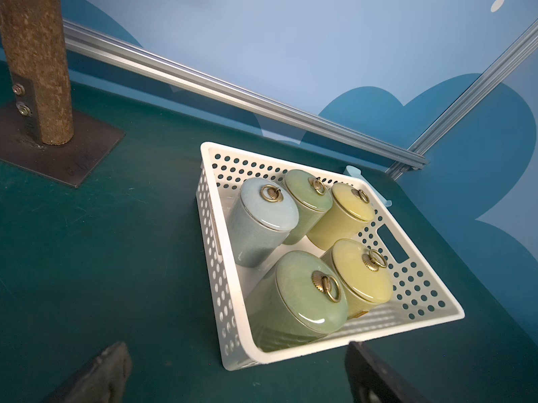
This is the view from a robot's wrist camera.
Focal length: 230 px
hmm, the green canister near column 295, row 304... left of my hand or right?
Right.

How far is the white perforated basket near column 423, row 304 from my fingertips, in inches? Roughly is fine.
14 inches.

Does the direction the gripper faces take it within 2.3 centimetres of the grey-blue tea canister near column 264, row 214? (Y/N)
N.

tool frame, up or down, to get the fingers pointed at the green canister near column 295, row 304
Down.

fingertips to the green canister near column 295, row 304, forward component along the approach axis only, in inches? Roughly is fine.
3 inches.

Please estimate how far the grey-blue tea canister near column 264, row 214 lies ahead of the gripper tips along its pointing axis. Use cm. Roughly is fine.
16 centimetres.

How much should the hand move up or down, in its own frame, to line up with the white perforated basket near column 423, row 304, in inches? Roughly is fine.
Down by 7 inches.

